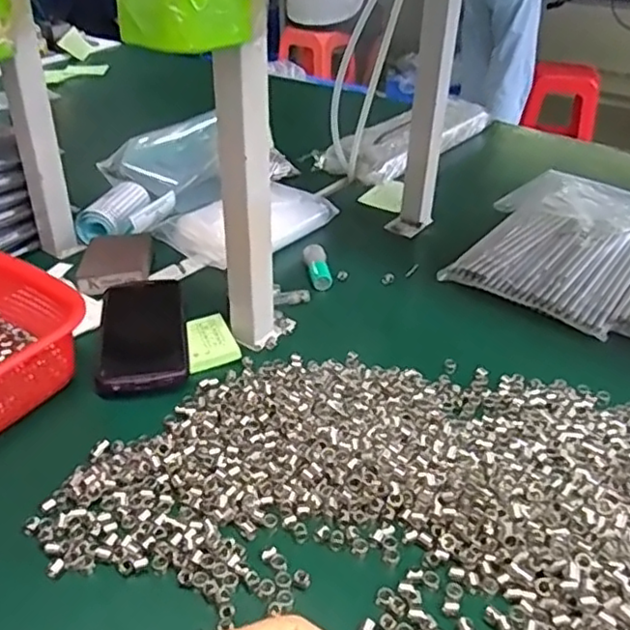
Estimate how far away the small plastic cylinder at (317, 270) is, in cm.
72.2
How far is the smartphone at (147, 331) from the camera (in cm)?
61.4
